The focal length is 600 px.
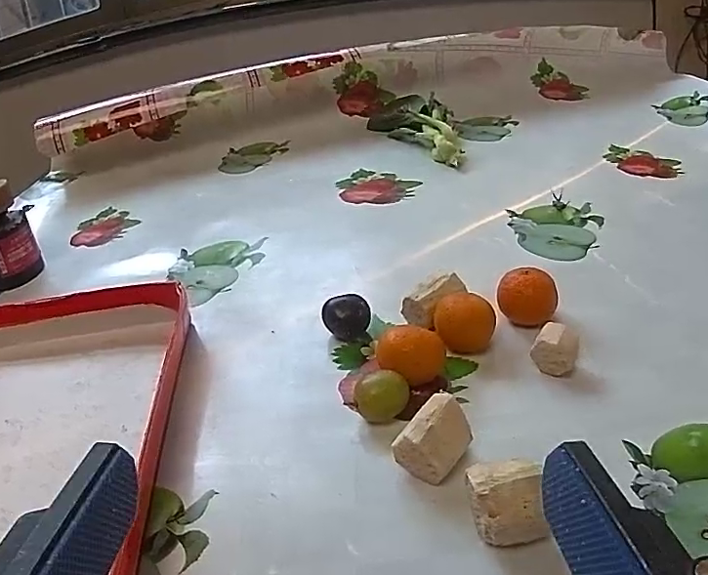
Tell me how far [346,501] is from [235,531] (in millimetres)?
51

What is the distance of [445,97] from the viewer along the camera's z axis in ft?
2.442

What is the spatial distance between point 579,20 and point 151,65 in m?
1.115

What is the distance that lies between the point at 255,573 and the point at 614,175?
0.461m

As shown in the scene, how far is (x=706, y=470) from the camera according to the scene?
0.237 meters

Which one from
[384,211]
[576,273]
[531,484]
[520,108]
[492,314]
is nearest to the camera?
[531,484]

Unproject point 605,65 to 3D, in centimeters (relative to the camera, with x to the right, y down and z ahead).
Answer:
(36.1, -31.6, 76.6)

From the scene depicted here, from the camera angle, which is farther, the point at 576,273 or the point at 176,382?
the point at 576,273

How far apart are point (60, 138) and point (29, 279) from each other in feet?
0.798

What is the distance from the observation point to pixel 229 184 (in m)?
0.606

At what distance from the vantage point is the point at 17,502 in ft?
0.867

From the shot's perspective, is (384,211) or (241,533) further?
(384,211)

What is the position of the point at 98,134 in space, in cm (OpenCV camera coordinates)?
(-30.5, -18.3, 65.7)

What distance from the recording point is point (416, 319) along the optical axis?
1.168 feet

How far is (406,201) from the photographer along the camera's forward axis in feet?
1.683

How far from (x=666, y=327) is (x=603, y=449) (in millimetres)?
110

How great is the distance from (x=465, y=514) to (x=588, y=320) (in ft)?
0.523

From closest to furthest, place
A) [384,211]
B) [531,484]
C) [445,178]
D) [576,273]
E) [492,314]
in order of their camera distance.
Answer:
[531,484]
[492,314]
[576,273]
[384,211]
[445,178]

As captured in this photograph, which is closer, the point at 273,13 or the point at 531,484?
the point at 531,484

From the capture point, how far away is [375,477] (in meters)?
0.267

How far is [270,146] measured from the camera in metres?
0.694

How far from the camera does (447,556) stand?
22.6cm

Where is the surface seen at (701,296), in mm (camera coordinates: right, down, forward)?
(227, 6, 346)
